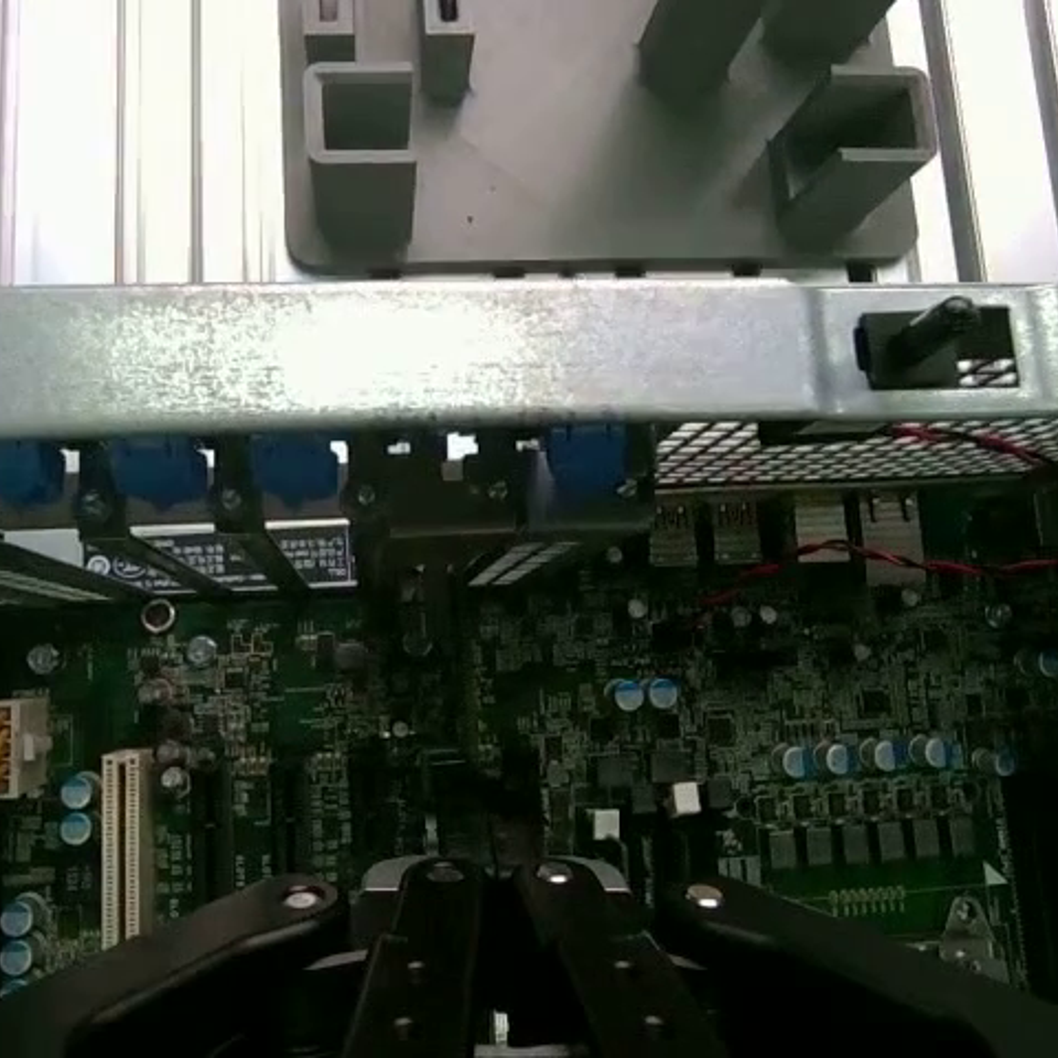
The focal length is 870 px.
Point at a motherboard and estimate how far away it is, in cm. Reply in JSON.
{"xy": [807, 737], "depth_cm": 24.2}
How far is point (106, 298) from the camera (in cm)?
9.2
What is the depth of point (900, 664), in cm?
24.8
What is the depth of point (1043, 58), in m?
0.31
